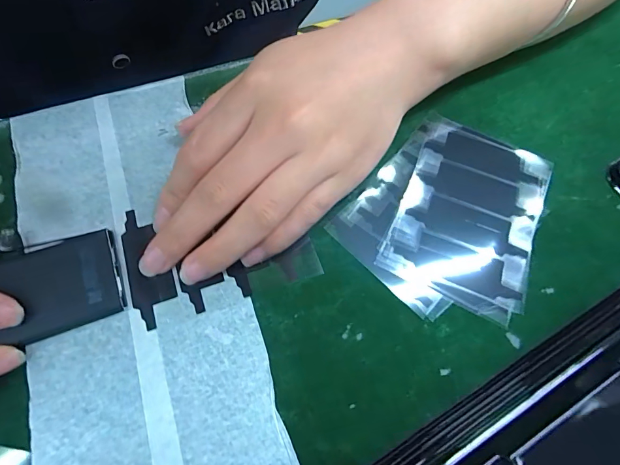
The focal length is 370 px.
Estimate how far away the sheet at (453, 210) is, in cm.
17.8
